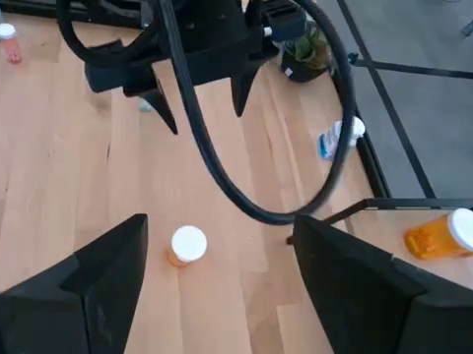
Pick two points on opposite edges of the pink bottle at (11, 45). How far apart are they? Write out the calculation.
Physical size ≈ 6.4 cm
Endpoints: (3, 24), (18, 63)
Size in pixels = sqrt((18 - 3)^2 + (63 - 24)^2) = 42 px
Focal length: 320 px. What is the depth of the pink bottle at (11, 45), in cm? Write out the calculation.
Depth = focal length * physical size / size in pixels = 320 * 6.4 / 42 = 48.8 cm
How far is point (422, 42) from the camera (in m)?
2.53
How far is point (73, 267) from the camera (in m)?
0.07
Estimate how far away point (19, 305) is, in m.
0.04
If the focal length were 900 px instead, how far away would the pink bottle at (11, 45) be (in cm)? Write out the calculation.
Depth = focal length * physical size / size in pixels = 900 * 6.4 / 42 = 137.1 cm
